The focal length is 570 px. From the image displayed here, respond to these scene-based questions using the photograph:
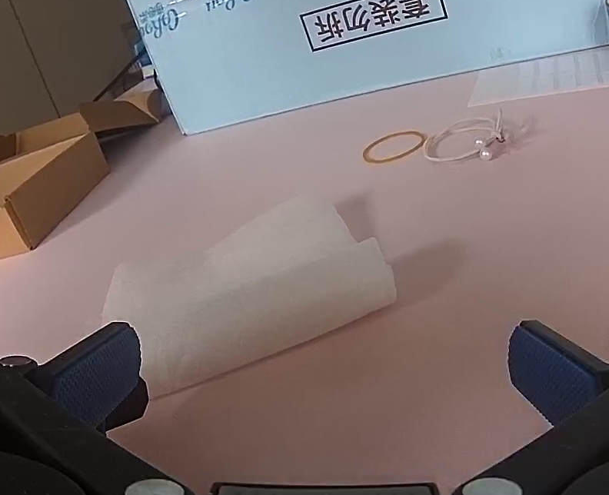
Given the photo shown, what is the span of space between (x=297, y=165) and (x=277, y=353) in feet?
0.675

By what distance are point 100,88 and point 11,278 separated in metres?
2.325

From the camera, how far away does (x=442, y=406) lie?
18.3 centimetres

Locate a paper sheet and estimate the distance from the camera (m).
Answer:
(550, 76), 0.397 m

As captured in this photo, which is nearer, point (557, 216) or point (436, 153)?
point (557, 216)

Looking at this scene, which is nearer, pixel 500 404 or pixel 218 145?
pixel 500 404

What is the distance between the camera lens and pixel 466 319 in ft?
0.709

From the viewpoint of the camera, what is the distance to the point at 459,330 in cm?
21.2

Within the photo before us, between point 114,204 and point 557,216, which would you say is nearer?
point 557,216

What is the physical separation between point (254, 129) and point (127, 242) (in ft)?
0.632

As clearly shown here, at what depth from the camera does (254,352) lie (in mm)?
242

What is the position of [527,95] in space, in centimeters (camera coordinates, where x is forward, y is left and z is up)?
(38.2, -16.1, 10.7)

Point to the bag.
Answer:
(254,299)

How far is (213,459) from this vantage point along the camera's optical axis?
19.8 cm

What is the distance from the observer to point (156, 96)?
716 mm

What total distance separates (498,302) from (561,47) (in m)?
0.320

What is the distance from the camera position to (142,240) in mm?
395

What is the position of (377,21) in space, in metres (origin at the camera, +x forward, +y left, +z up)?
(0.474, -0.063, 0.197)

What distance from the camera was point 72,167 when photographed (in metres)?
0.531
